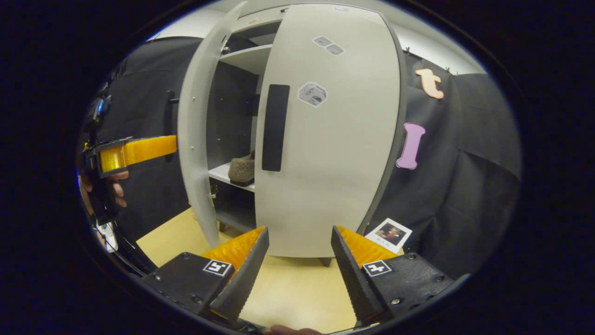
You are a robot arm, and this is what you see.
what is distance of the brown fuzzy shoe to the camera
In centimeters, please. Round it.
Around 36 cm.
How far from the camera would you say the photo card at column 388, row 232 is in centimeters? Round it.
Around 56 cm.
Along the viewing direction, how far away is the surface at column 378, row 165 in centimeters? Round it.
Around 24 cm.
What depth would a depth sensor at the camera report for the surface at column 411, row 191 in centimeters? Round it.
Around 71 cm.
